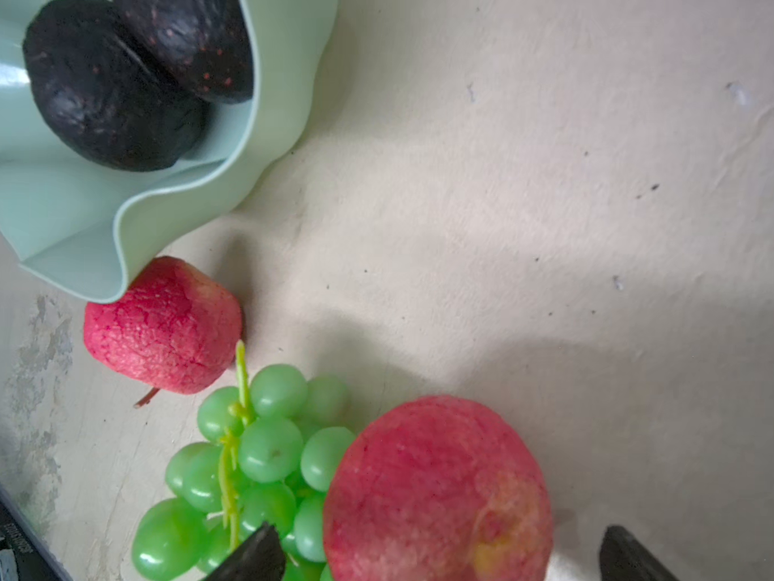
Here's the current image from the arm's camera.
**Question:** The arm nudges the apple at column 437, row 537 directly toward the avocado at column 115, row 107. In which image direction does the apple at column 437, row 537 move, right or left?
**Answer:** left

**Question:** If this photo were flipped top to bottom, would the avocado at column 115, row 107 appear to the left or right of the apple at column 437, row 537?
**Answer:** left

